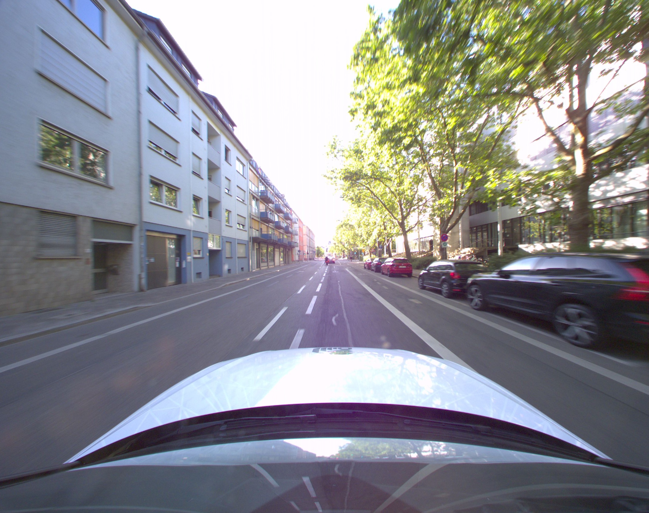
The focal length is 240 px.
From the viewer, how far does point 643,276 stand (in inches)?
153

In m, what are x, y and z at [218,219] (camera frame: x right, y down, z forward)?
(-9.10, -2.94, 20.07)

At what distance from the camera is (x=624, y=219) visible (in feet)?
60.6

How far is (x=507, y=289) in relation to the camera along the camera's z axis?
5791mm

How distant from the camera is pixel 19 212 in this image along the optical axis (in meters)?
7.07

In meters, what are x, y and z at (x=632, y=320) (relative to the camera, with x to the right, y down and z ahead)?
(4.48, 0.95, 3.58)

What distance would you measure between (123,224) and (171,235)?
11.5ft

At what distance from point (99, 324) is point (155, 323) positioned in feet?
5.36

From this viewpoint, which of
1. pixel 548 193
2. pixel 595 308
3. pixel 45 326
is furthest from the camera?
pixel 548 193

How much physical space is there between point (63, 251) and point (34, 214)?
142 cm

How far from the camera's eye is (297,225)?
64829mm

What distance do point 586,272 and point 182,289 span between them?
1520cm

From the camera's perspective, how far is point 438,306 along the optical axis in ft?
24.3

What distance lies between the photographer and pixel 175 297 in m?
10.8

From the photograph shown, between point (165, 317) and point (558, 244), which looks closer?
point (165, 317)

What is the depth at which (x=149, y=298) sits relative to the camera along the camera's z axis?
10311mm

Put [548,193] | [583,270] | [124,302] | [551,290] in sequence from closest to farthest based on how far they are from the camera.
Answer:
[583,270] < [551,290] < [124,302] < [548,193]

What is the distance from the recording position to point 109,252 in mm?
11271

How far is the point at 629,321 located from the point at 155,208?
648 inches

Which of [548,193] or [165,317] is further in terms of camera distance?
[548,193]

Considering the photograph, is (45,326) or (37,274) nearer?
(45,326)

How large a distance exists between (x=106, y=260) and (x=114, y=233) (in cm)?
178

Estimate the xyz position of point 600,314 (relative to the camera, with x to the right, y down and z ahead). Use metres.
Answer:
(4.26, 0.93, 3.82)
